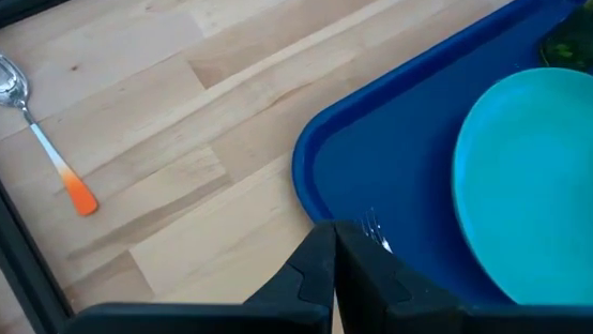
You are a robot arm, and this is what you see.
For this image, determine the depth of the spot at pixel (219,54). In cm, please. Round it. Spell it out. thirty-five centimetres
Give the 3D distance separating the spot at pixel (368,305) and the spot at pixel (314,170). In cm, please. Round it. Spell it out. twenty-six centimetres
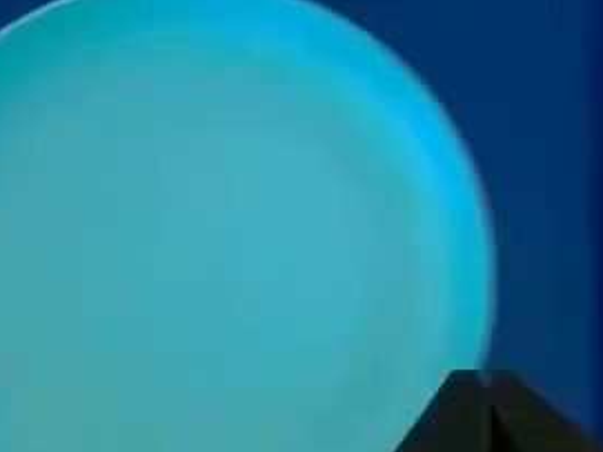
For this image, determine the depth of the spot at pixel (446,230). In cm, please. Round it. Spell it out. thirty-three centimetres
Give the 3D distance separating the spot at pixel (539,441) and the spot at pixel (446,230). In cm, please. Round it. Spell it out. twenty-six centimetres
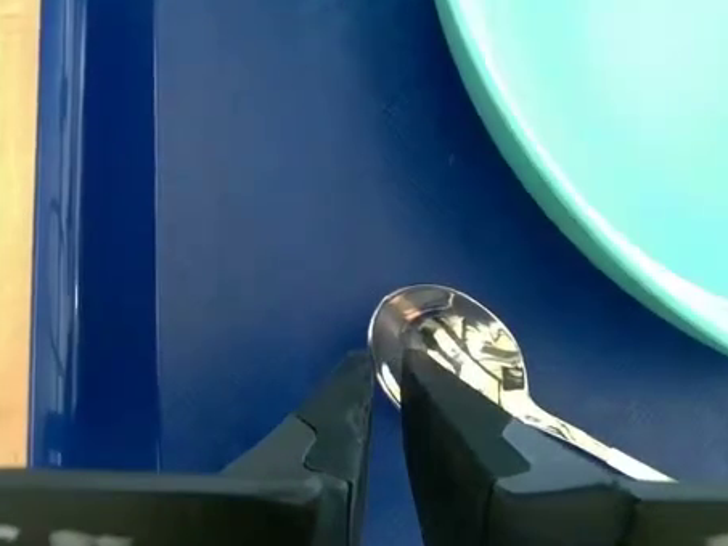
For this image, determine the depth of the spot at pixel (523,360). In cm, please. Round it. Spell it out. fourteen centimetres
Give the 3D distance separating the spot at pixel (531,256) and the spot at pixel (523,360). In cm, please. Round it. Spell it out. three centimetres
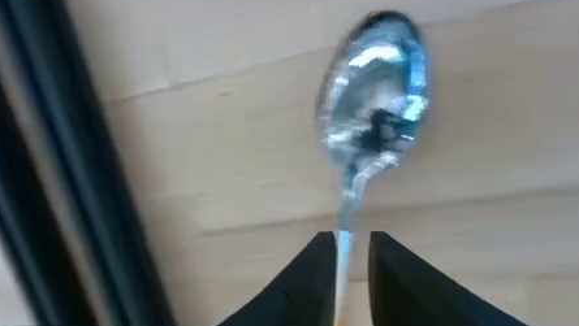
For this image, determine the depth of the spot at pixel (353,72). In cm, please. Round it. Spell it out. fourteen centimetres
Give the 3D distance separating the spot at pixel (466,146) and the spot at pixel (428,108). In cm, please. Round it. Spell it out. two centimetres
